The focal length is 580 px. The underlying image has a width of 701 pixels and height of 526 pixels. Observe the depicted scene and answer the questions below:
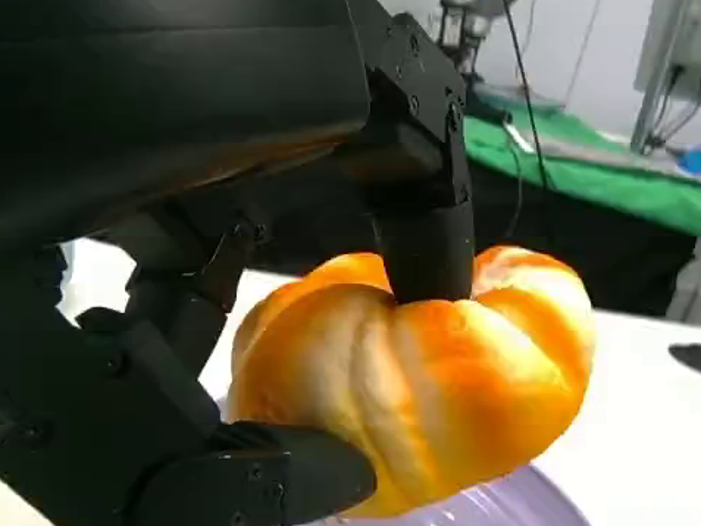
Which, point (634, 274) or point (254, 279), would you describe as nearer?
point (254, 279)

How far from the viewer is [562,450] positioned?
1.056ft

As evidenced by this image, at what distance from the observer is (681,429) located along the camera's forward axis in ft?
1.191

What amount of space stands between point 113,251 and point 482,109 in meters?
0.799

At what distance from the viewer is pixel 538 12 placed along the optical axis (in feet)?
6.141

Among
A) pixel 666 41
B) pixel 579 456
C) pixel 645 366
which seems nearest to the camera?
pixel 579 456

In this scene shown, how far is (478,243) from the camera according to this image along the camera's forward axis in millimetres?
783

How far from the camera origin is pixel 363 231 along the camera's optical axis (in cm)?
77.0

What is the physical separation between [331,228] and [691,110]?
38.61 inches

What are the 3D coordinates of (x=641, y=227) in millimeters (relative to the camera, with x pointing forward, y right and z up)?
(774, 398, 50)

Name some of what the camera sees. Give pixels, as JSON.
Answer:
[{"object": "roll", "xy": [416, 372]}]

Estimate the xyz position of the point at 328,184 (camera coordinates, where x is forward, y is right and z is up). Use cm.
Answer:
(74.8, -2.8, 10.0)

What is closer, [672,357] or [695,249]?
[672,357]

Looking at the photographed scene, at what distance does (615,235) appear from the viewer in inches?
30.68

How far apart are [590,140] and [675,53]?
0.365 meters

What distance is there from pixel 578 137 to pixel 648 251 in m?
0.386

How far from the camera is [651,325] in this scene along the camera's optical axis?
528 millimetres

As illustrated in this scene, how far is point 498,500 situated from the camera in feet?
0.830
